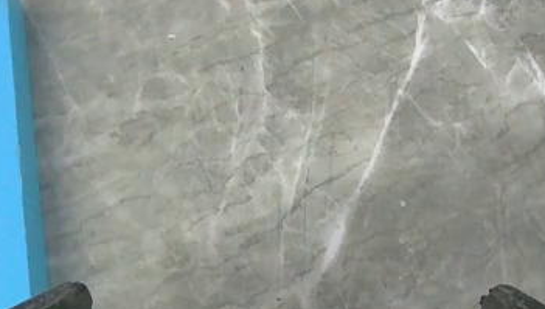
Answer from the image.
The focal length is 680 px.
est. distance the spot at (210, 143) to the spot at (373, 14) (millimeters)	91
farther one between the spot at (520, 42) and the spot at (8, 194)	spot at (520, 42)
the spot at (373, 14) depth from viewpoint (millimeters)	285
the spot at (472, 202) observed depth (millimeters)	235
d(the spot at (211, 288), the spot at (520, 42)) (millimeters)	160
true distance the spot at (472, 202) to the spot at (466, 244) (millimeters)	17
